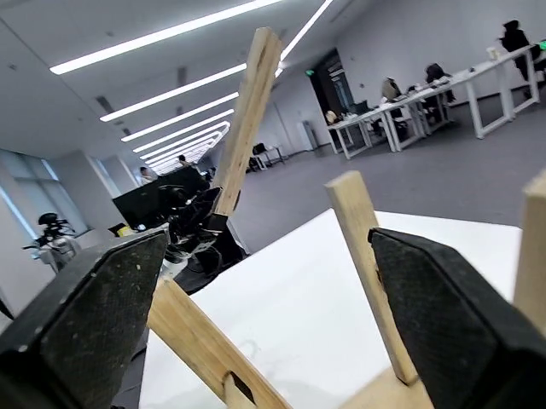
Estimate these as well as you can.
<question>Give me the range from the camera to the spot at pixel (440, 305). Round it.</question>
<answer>Roughly 6 centimetres.</answer>
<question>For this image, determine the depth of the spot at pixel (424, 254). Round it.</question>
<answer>Roughly 7 centimetres.</answer>
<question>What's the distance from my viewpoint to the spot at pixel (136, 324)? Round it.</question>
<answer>Roughly 8 centimetres.</answer>
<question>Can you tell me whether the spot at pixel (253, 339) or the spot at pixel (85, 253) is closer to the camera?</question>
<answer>The spot at pixel (85, 253).</answer>
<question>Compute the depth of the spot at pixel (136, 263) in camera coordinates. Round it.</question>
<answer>Roughly 8 centimetres.</answer>
